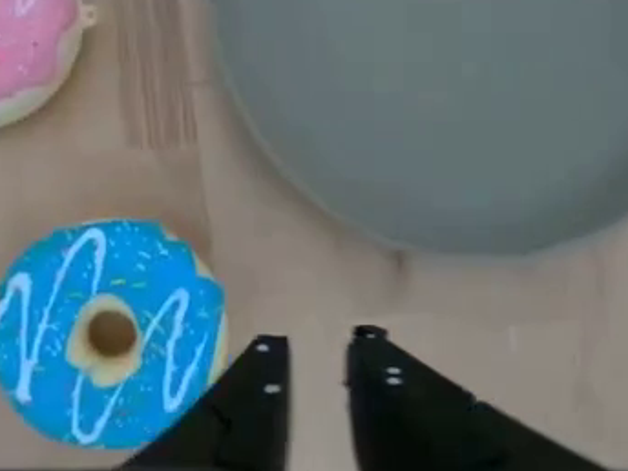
(1) Depth reading at the surface at 484,201?
Solution: approximately 23.1cm
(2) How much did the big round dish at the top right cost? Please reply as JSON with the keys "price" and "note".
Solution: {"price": null, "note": "The photo can't show what the dish cost, so I can't tell."}
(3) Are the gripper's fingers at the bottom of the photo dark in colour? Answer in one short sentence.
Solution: Yes, the gripper's fingers are black.
(4) closer one? the surface at 504,194 / the blue donut near 108,336
Solution: the blue donut near 108,336
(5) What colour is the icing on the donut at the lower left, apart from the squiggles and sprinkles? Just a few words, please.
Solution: Bright blue
